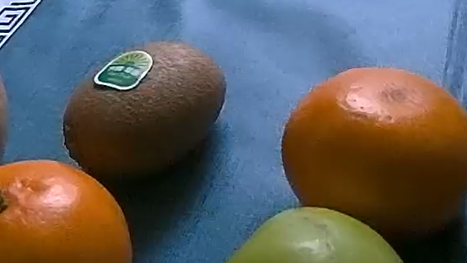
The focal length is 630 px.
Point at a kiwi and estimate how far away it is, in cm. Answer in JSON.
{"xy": [119, 133], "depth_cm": 20.9}
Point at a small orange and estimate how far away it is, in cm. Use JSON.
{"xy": [377, 144], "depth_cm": 17.4}
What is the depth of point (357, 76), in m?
0.20
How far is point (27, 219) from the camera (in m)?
0.16
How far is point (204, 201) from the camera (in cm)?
22.2
